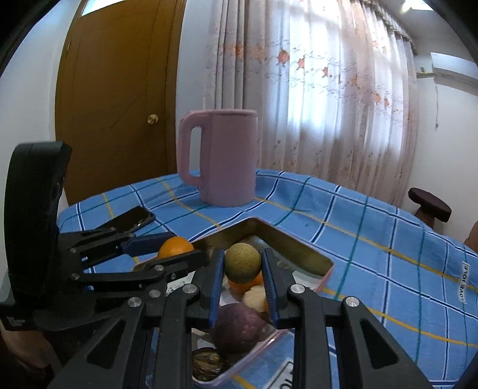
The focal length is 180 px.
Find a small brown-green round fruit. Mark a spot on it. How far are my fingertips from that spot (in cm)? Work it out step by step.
Where the fingertips would meet: at (242, 256), depth ≈ 12.9 cm
Small brown-green round fruit: at (243, 258), depth ≈ 10.7 cm
Forward = object depth - fingertip depth = 10.7 - 12.9 = -2.2 cm
Right of the fingertips ≈ 0.0 cm
Down from the fingertips ≈ -0.5 cm
Straight-line distance = √(forward² + right² + down²) = √((-2.2)² + 0.0² + (-0.5)²) = 2.3 cm
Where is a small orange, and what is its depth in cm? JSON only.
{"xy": [176, 245], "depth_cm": 15.5}
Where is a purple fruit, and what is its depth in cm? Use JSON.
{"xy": [238, 329], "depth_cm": 12.3}
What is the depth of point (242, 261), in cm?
10.6
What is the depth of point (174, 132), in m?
0.940
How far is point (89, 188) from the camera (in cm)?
78.0
